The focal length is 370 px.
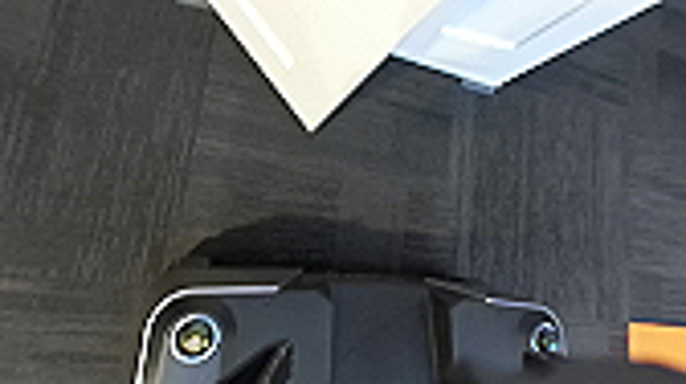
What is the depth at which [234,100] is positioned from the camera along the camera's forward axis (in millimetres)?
752

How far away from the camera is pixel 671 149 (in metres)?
1.27

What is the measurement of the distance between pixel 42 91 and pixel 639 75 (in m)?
1.68

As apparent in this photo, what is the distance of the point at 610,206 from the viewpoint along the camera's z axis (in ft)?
3.67

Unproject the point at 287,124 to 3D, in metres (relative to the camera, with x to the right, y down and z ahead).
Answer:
(-0.108, -0.167, 0.787)

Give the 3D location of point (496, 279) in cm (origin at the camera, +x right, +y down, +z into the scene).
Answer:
(40.3, 19.9, 93.3)

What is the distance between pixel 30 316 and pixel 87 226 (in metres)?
0.16

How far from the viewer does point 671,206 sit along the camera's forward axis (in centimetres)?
122.6

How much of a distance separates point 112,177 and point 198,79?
24.9 cm

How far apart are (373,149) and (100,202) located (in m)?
0.56

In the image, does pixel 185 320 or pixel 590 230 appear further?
pixel 590 230

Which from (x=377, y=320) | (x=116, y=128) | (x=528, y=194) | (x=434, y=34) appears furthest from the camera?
(x=528, y=194)

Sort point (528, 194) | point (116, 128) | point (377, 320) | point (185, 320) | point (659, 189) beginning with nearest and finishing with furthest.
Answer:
1. point (185, 320)
2. point (377, 320)
3. point (116, 128)
4. point (528, 194)
5. point (659, 189)

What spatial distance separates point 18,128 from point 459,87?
3.108ft

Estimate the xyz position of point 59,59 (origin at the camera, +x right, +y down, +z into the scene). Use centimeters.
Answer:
(-49.8, -25.6, 64.9)

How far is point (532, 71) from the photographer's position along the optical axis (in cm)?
106.5

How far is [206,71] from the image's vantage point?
738mm

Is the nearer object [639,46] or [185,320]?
[185,320]

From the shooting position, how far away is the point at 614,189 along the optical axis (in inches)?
44.61

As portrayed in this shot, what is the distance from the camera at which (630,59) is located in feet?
4.07

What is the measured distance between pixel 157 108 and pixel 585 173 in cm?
116.7

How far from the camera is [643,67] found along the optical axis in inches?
49.61

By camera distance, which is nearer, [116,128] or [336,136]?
[116,128]
